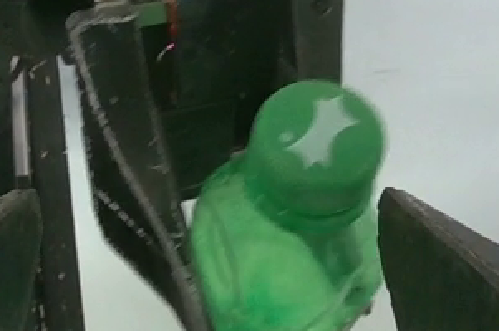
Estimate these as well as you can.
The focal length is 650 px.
Prompt: Hey, in this wrist-cam shot, is the green cap seen at <315, 144> down or up from the green bottle?
Response: up

Prompt: Considering only width, is the green cap seen at <315, 144> narrow enough to pass between fingers opened to 50 millimeters?
Response: yes

